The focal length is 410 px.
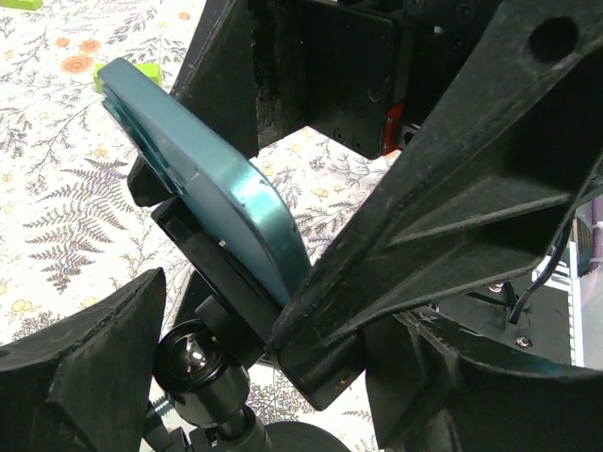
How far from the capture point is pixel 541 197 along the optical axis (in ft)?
0.322

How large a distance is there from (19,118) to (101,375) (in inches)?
19.35

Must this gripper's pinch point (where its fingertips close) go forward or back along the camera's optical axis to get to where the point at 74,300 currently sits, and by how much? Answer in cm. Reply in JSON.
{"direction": "forward", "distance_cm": 18.9}

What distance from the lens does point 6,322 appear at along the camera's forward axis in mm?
320

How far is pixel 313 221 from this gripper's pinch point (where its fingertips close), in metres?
0.266

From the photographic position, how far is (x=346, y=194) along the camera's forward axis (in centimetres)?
43.6

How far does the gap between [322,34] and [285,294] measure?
0.319 feet

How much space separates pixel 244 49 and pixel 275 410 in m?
0.271

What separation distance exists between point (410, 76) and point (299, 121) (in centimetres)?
4.9

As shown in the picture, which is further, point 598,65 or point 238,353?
point 238,353

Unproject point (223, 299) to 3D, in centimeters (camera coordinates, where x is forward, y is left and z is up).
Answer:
(12.0, 2.3, -2.2)

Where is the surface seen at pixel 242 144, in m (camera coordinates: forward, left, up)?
(0.151, 0.022, 0.030)

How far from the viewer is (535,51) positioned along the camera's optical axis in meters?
0.072

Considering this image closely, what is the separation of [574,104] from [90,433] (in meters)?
0.117

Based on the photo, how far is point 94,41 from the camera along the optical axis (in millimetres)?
532

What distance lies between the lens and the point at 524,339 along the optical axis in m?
0.363

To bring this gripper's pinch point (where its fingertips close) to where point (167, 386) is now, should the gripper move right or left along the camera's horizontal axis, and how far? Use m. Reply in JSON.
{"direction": "left", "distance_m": 0.027}

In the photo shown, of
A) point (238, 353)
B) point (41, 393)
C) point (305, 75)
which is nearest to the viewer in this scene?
point (41, 393)

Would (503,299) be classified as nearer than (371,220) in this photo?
No

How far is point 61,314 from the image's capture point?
33.0 cm

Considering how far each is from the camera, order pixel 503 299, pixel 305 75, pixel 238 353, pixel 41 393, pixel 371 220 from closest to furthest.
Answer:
pixel 41 393, pixel 371 220, pixel 238 353, pixel 305 75, pixel 503 299

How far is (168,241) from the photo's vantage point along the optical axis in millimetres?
381

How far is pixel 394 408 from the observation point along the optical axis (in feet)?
0.329

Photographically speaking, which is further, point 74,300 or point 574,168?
point 74,300

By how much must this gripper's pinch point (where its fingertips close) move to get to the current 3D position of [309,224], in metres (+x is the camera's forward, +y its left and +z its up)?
(0.262, -0.020, 0.022)

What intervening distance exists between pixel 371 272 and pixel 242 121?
83mm

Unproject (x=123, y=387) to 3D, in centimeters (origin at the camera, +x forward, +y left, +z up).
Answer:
(8.8, 4.0, -3.7)
